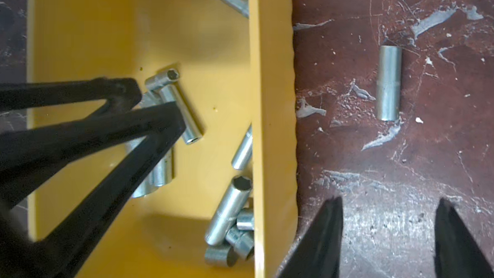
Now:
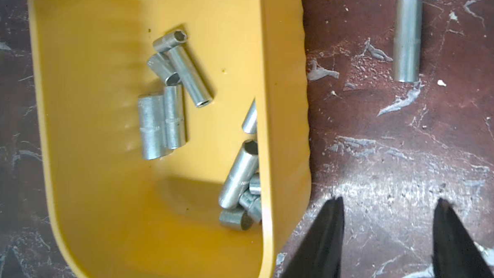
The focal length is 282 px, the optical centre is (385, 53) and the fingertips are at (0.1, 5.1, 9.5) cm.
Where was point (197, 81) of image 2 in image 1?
[188, 118]
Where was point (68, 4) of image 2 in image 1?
[67, 47]
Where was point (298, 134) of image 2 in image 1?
[288, 169]
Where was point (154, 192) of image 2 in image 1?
[135, 230]
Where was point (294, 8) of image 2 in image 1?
[286, 53]
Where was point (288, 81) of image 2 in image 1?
[280, 121]
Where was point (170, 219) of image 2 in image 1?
[151, 258]
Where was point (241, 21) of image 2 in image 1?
[233, 62]
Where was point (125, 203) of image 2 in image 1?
[106, 243]
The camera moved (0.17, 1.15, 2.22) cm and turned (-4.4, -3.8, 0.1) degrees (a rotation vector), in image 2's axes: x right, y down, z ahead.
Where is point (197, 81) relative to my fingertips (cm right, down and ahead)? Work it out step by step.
Same point in image 1: (188, 118)
Lens distortion: small
Corrected for the turn = (188, 118) rotated by (4.4, 3.8, -0.1) degrees = (217, 94)
Disparity in x = 217 − 197 = 20 px
Pixels from centre = 217 − 385 = -168 px
Depth = (focal length × move right − pixels from centre × move ahead) / disparity = (282 × 0.17 − (-168) × 2.22) / 20 = (47.94 − (-372.96)) / 20 = 420.9 / 20 = 21.0 cm
Right of the camera ≈ -13.9 cm
Down from the camera ≈ 1.9 cm
From the fingertips = (right, down, depth) − fingertips = (-13.9, 1.9, 21.0) − (0.1, 5.1, 9.5) = (-14.0, -3.2, 11.5) cm
Would closing now pinch that exact spot? no
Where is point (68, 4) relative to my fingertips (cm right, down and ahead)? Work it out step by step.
Same point in image 1: (67, 47)
Lens distortion: small
Corrected for the turn = (67, 47) rotated by (4.4, 3.8, -0.1) degrees = (105, 27)
Disparity in x = 105 − 68 = 37 px
Pixels from centre = 105 − 385 = -280 px
Depth = (focal length × move right − pixels from centre × move ahead) / disparity = (282 × 0.17 − (-280) × 2.22) / 37 = (47.94 − (-621.6)) / 37 = 669.54 / 37 = 18.1 cm
Right of the camera ≈ -20.4 cm
Down from the camera ≈ -3.0 cm
From the fingertips = (right, down, depth) − fingertips = (-20.4, -3.0, 18.1) − (0.1, 5.1, 9.5) = (-20.5, -8.1, 8.6) cm
Would closing now pinch that exact spot? no
